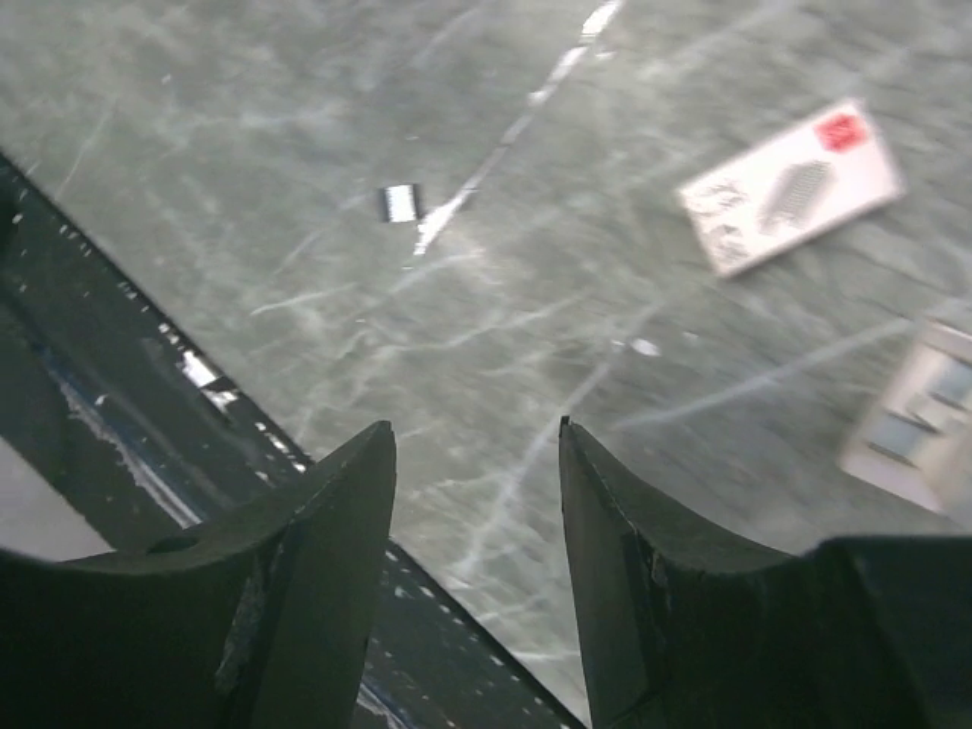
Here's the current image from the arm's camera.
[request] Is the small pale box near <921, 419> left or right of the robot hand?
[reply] right
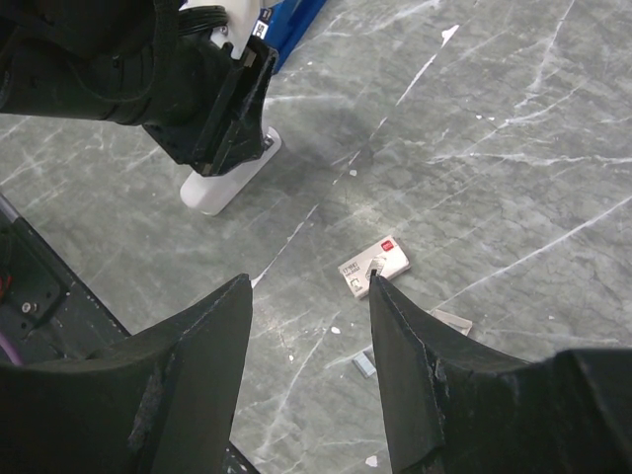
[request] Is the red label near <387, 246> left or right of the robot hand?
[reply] right
